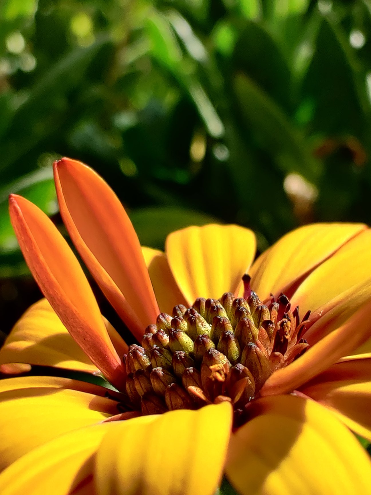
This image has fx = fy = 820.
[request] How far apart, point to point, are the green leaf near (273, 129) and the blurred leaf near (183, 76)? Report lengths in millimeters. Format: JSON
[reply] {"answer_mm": 30}
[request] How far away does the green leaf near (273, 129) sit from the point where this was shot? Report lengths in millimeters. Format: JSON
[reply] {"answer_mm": 165}
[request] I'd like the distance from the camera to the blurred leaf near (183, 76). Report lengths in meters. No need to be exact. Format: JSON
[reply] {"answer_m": 0.18}
